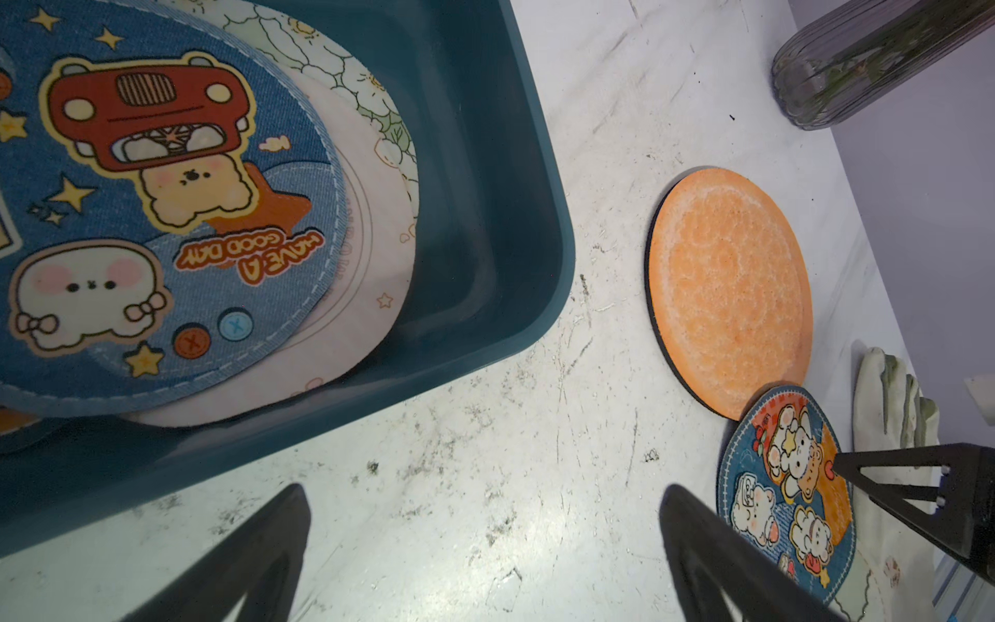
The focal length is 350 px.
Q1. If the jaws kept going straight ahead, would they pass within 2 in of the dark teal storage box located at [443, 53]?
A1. no

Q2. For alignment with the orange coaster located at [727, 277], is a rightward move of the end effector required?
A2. yes

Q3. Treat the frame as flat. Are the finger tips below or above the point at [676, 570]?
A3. In the frame, the finger tips are above the point at [676, 570].

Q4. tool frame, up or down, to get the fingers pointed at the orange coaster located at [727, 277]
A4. In the tool frame, pointing straight at the orange coaster located at [727, 277] requires the gripper to move down.

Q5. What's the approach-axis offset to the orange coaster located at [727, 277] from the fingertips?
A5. Estimated 226 mm.

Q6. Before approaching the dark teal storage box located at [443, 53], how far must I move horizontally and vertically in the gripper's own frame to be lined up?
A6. It's 31 mm to the left and 123 mm up in the gripper's frame.

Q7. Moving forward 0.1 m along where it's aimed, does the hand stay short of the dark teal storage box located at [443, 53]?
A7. yes

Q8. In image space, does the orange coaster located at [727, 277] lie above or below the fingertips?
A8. The orange coaster located at [727, 277] appears above the fingertips in the image.

